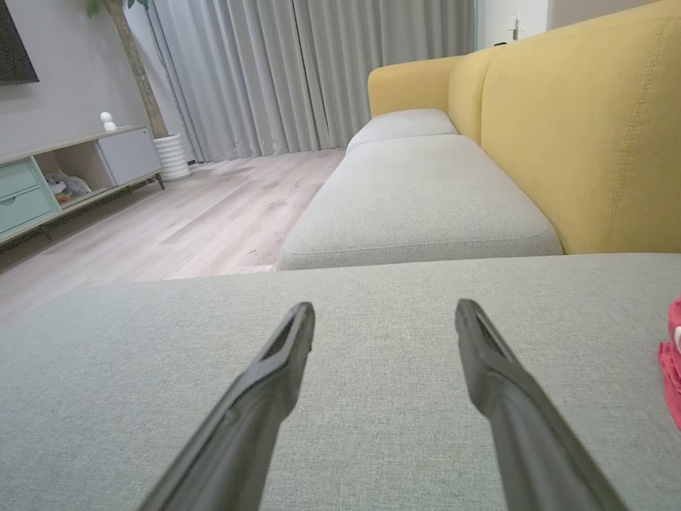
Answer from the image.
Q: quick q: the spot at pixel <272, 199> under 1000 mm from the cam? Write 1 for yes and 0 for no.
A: 0
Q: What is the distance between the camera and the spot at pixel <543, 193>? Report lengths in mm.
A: 747 mm
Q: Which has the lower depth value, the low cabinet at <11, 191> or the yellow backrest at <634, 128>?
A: the yellow backrest
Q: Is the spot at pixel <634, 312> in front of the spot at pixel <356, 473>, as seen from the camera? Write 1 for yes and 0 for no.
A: 0
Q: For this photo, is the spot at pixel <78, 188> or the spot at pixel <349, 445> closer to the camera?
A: the spot at pixel <349, 445>
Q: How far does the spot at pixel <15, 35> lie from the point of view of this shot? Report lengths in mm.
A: 2293 mm
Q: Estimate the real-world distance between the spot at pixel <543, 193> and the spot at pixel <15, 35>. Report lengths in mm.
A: 3093 mm
